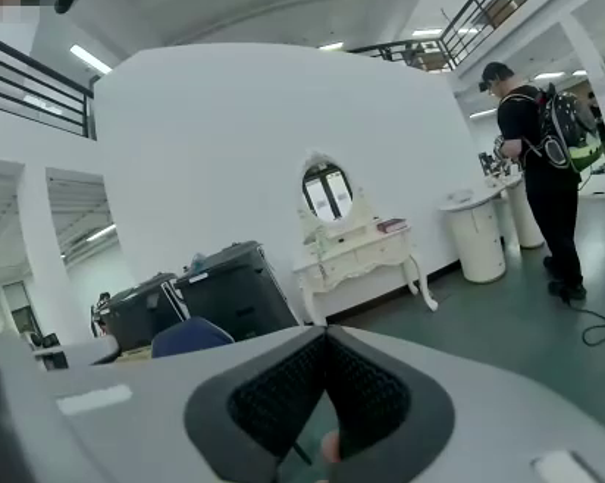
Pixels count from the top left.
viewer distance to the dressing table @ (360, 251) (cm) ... 164.0
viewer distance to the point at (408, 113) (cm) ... 185.8
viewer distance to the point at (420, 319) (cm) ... 161.2
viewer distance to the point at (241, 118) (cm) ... 192.1
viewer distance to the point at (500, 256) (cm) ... 149.5
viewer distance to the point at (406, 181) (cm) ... 194.2
